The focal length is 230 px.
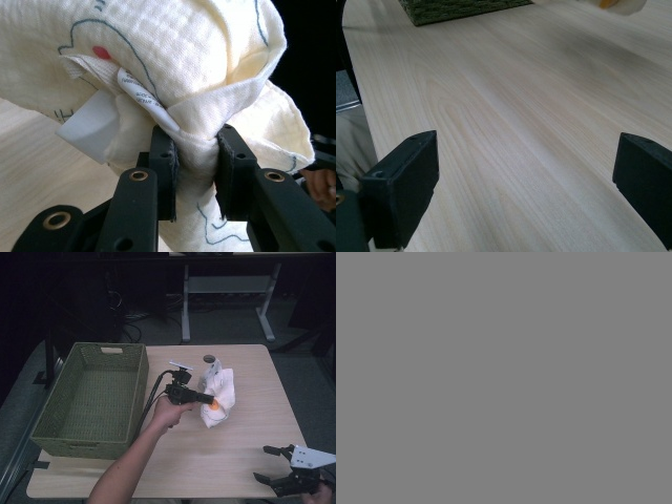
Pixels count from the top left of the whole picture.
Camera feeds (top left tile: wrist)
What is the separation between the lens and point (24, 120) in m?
0.191

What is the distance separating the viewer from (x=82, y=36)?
9.1 centimetres

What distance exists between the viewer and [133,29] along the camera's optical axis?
0.276 ft

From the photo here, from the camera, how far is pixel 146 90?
0.296ft

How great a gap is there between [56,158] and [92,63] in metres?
0.128

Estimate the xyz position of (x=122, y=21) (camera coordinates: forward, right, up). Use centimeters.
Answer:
(8.5, -1.7, 3.9)

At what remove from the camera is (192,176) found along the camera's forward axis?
95 millimetres

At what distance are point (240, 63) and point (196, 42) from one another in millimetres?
22

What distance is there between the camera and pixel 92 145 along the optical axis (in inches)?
4.01

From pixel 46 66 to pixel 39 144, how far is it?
10.2cm

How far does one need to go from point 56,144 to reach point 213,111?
0.160 m

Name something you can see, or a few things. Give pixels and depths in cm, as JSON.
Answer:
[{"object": "fabric", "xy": [159, 63], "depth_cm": 8.4}]

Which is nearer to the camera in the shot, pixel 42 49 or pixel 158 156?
pixel 158 156

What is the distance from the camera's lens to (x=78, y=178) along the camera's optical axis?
19.4cm

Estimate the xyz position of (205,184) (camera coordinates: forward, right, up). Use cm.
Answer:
(9.6, 1.6, -2.5)

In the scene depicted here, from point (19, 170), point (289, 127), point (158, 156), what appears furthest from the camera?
point (19, 170)

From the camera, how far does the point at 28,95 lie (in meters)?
0.119

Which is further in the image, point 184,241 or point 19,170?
point 19,170
